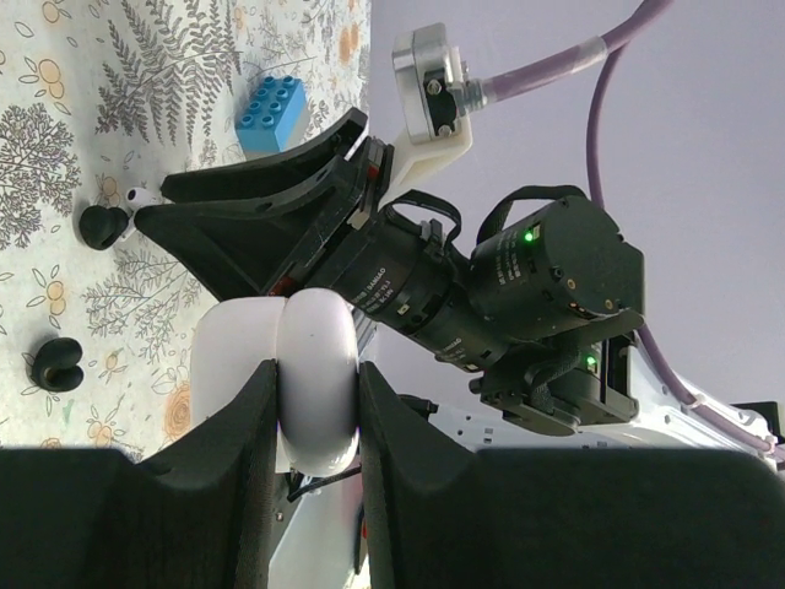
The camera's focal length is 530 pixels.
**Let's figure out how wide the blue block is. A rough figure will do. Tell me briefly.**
About 4 centimetres.

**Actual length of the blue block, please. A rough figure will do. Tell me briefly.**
That's around 7 centimetres.

